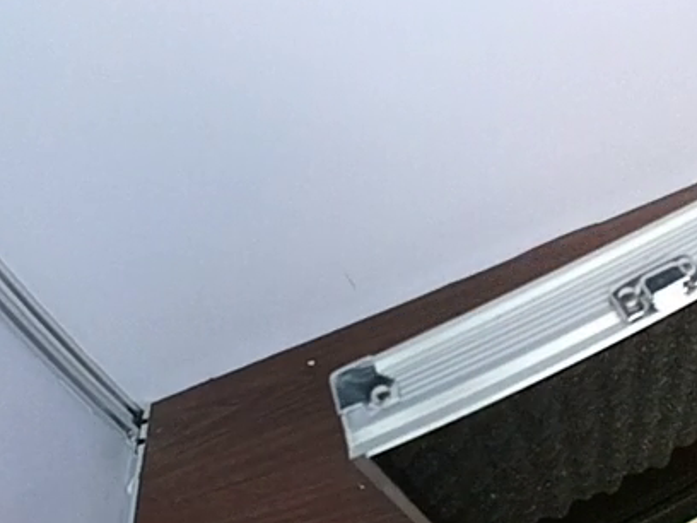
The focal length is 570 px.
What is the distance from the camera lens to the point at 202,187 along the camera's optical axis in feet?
1.613

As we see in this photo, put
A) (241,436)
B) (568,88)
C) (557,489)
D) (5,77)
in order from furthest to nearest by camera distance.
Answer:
(241,436) → (568,88) → (5,77) → (557,489)

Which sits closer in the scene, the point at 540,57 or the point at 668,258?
the point at 668,258

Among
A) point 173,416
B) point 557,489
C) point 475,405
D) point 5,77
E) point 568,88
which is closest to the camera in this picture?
point 475,405

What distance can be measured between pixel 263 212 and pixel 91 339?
0.245 meters

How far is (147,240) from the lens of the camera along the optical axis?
1.690 feet

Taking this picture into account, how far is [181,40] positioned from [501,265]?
0.357 m

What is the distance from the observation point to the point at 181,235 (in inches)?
20.30

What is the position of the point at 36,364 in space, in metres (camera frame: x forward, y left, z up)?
(0.534, 0.326, -0.103)

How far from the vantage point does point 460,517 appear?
0.818 ft

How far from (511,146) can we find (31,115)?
0.420 m

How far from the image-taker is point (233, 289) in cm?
55.4

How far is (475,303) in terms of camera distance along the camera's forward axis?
1.714ft

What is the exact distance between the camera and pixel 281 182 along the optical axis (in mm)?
496

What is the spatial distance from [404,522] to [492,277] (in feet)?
0.832

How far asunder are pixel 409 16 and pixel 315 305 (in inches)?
11.41

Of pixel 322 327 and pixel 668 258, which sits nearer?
pixel 668 258

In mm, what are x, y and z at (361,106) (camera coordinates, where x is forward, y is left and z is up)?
(464, -10, 128)

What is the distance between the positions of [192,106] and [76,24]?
119mm

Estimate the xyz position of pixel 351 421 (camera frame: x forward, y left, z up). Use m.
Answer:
(0.164, -0.001, -0.047)

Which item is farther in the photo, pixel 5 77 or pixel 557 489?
pixel 5 77

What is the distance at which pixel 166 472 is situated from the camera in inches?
20.39

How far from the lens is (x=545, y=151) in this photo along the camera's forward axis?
1.636 ft
